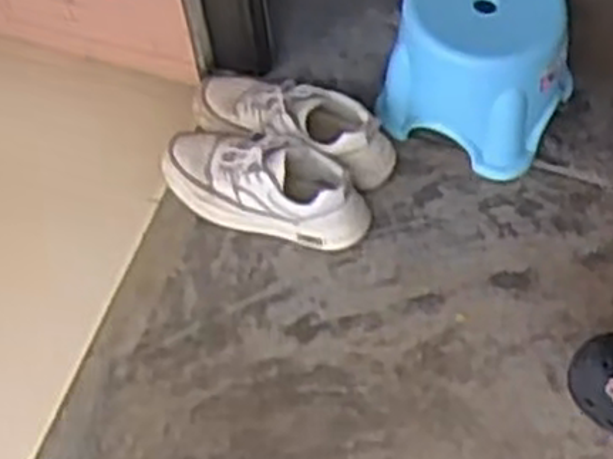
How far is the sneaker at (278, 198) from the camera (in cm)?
130.5
